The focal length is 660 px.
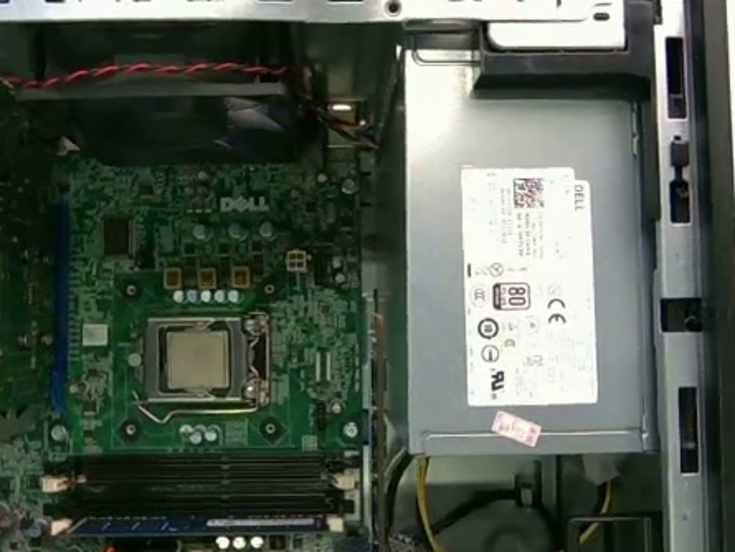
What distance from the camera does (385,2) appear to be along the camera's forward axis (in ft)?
0.68

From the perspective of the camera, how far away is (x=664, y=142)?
0.702ft

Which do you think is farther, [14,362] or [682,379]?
[14,362]

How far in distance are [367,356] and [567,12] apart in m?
0.20

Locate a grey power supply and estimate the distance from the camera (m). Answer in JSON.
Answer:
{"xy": [517, 290], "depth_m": 0.217}

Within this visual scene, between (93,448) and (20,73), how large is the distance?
0.20 meters

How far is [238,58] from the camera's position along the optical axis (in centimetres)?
21.9

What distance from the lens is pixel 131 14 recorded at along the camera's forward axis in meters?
0.20

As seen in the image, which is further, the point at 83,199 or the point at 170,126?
the point at 83,199

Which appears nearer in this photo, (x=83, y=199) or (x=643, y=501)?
(x=643, y=501)

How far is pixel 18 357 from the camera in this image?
0.964 feet

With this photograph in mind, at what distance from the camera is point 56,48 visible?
0.21m

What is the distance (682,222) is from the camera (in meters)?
0.21

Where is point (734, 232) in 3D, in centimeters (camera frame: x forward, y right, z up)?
(20.5, 11.2, 1.3)

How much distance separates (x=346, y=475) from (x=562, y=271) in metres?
0.17

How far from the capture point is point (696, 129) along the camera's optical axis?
214 mm

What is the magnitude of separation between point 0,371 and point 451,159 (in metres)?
0.21

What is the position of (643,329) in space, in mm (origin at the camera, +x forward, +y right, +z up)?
(217, 90, -18)
